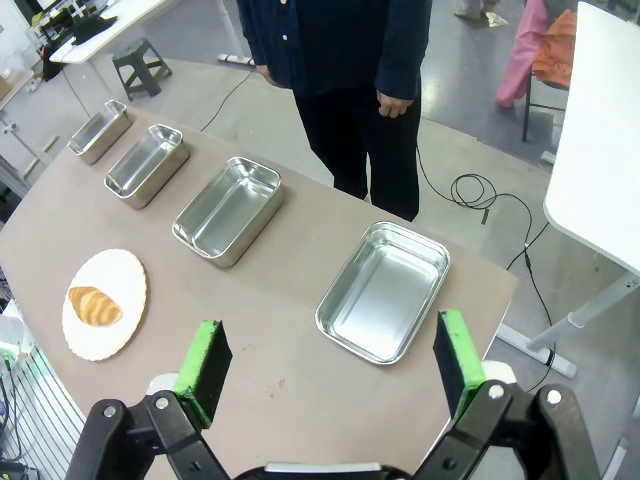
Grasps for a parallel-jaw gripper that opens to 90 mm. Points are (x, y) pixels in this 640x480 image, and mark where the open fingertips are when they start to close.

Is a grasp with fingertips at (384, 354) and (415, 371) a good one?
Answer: No

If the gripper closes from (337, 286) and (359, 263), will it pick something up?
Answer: No

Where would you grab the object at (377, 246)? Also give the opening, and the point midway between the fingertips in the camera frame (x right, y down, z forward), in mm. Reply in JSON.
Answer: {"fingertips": [[338, 259], [367, 277]], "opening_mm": 53, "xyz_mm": [46, 31, 518]}

